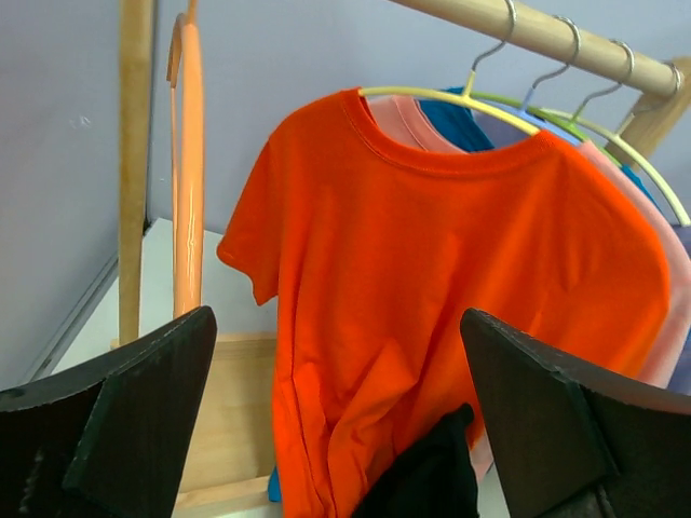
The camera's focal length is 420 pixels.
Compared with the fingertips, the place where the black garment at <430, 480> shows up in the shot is lower.
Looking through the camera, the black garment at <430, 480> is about 0.432m away.
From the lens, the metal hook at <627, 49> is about 0.390m away.
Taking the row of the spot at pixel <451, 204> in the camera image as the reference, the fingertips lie below it.
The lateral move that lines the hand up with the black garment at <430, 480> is 0.088m to the right.
